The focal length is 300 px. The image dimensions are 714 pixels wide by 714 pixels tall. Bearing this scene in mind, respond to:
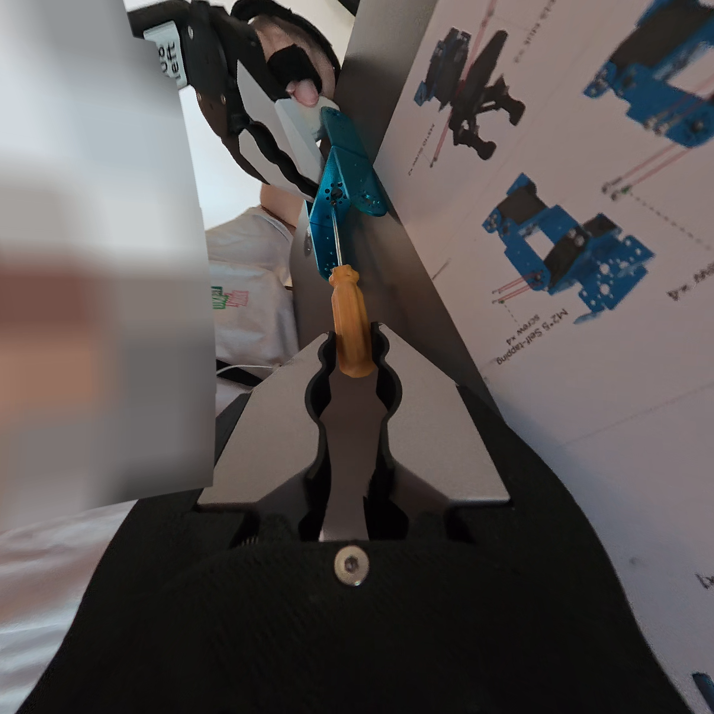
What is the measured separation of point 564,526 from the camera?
59 millimetres

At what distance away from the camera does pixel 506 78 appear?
0.102 m

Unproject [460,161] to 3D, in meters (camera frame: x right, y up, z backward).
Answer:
(0.042, 0.078, -0.120)

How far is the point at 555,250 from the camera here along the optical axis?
0.277 feet

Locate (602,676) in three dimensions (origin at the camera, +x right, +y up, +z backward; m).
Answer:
(0.032, -0.042, -0.039)

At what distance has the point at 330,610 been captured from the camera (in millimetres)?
45

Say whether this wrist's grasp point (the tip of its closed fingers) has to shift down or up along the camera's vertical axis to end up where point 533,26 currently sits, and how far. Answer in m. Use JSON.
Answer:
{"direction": "up", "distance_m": 0.090}

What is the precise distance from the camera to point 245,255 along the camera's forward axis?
43.1 cm

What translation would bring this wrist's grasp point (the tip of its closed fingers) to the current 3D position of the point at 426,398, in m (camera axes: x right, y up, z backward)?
(0.023, -0.026, 0.062)

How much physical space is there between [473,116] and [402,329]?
0.090 meters

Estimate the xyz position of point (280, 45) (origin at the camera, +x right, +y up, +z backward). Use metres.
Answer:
(-0.056, 0.227, -0.218)

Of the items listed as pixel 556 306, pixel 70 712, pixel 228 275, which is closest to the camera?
pixel 70 712

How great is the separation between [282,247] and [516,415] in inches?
17.35

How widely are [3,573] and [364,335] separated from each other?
0.305 metres

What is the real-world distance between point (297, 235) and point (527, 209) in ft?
1.048

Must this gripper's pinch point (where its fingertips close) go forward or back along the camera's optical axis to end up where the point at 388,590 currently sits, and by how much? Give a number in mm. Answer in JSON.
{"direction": "back", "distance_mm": 106}

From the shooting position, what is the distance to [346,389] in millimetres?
212

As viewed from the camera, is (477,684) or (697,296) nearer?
(477,684)

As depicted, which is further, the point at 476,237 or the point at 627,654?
the point at 476,237

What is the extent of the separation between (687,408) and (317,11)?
6.801ft

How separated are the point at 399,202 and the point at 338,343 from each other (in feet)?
0.274

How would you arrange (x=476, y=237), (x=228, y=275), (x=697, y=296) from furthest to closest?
(x=228, y=275) > (x=476, y=237) > (x=697, y=296)

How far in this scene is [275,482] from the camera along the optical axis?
0.221 ft

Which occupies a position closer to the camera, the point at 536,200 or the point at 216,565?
the point at 216,565

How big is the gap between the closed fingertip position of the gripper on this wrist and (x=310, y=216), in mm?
115

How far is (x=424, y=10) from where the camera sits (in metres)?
0.148

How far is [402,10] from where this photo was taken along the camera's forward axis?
0.168 meters
